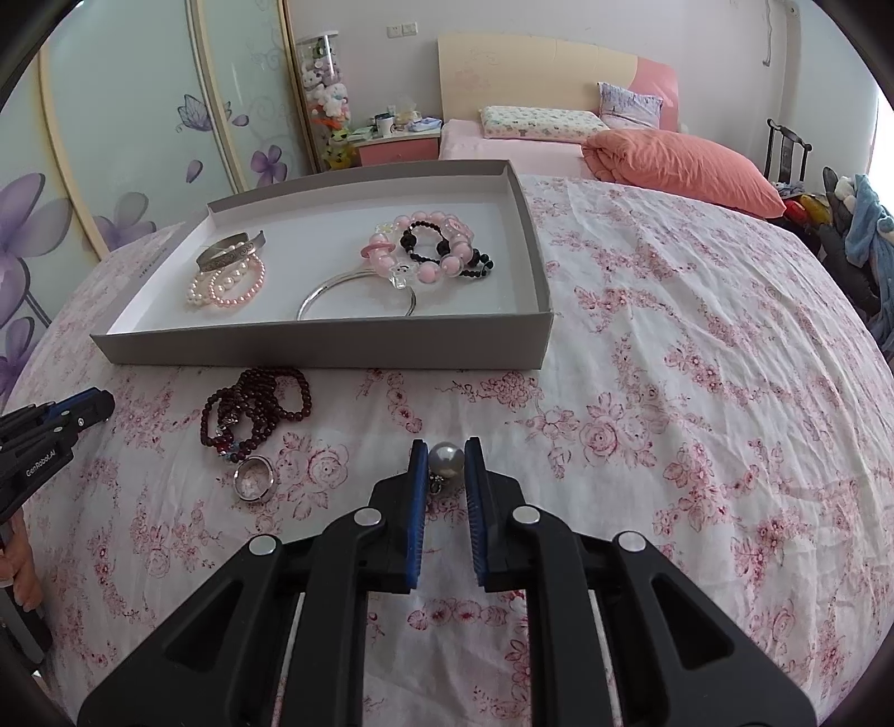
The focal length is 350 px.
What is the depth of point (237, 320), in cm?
19.6
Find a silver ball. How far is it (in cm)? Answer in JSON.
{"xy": [445, 458], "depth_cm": 12.2}
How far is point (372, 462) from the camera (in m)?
0.13
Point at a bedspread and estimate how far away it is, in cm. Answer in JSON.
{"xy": [709, 405], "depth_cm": 13.4}
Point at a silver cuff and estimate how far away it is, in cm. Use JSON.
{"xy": [330, 283], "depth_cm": 20.6}
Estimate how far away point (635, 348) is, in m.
0.16
